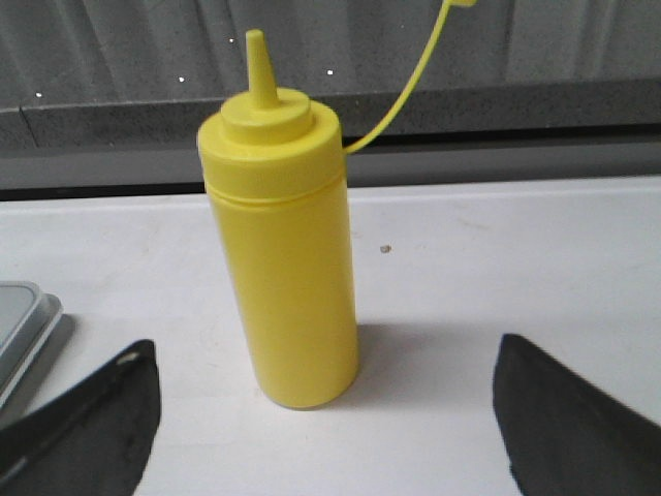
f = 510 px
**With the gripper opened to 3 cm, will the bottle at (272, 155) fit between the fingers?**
no

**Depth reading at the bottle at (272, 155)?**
Its depth is about 19.2 cm.

